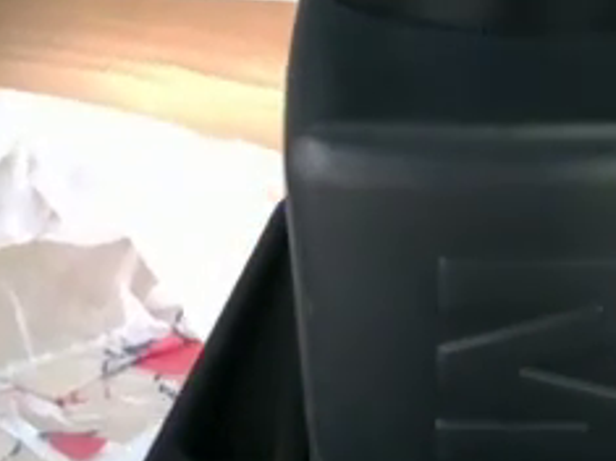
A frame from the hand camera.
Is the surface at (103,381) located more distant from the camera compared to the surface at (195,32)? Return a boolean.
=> False
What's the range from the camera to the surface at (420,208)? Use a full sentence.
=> In camera coordinates, the surface at (420,208) has a depth of 5.5 cm.
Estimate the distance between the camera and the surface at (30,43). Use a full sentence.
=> The surface at (30,43) lies at roughly 73.3 cm from the camera.
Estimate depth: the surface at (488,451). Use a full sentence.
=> Seen from the camera, the surface at (488,451) lies at a depth of 6.5 cm.
